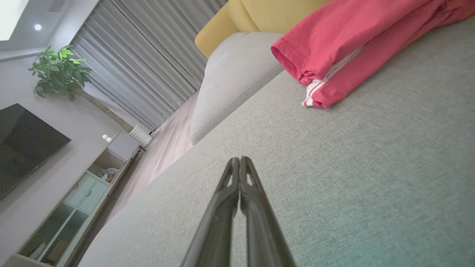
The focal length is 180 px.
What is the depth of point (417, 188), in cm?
11.5
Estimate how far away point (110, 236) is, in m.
0.421
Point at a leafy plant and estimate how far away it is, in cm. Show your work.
Position in the image: (59, 70)
Opposite edges: (57, 93), (62, 47)
Size in pixels = √((62 - 57)² + (93 - 47)²) = 46 px
Actual size ≈ 66.5 cm
Depth = focal length · actual size / size in pixels = 180 · 66.5 / 46 = 260.2 cm
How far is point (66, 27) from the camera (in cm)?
283.8
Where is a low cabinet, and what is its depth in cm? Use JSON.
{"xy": [85, 192], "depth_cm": 190.9}
